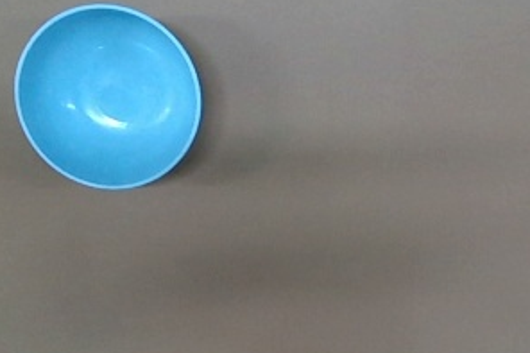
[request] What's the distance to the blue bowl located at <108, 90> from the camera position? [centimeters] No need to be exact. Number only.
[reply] 54
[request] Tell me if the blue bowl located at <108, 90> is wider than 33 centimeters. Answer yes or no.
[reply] no
